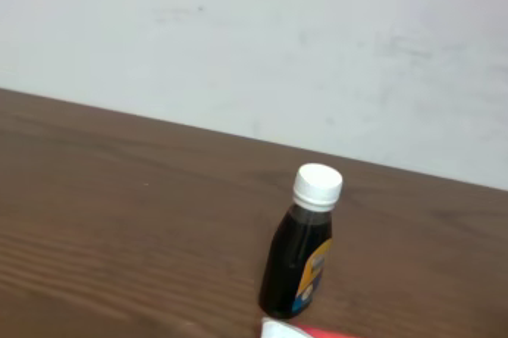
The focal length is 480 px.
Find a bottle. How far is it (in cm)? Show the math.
Position in the image: (300, 244)
Opposite edges: (275, 234), (327, 249)
Apparent size = sqrt((327 - 275)^2 + (249 - 234)^2) = 54 px
True size ≈ 3.7 cm
Depth = focal length * true size / apparent size = 480 * 3.7 / 54 = 32.9 cm
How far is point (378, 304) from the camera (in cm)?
37.9
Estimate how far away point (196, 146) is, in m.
0.579
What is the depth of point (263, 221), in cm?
45.9
